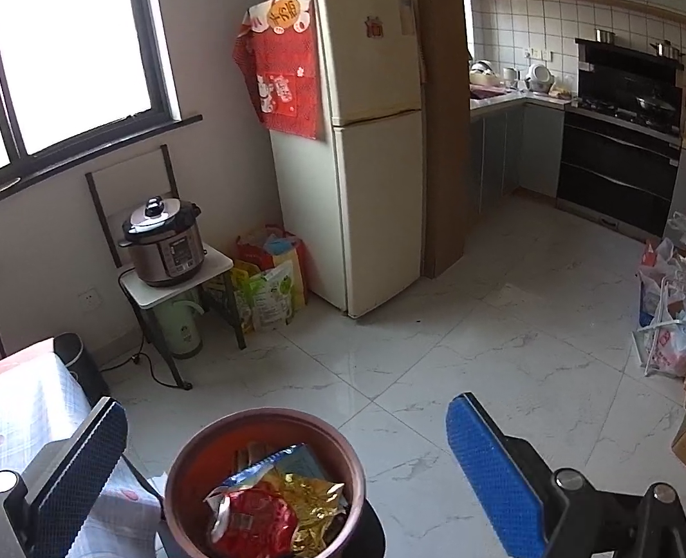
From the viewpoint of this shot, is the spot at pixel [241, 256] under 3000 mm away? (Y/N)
Y
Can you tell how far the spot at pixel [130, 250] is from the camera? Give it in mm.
1228
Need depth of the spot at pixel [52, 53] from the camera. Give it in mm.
1061
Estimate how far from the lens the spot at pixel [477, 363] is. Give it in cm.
151.9
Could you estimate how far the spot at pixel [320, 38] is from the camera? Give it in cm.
114.5
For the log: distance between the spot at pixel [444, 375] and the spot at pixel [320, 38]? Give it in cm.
129.0
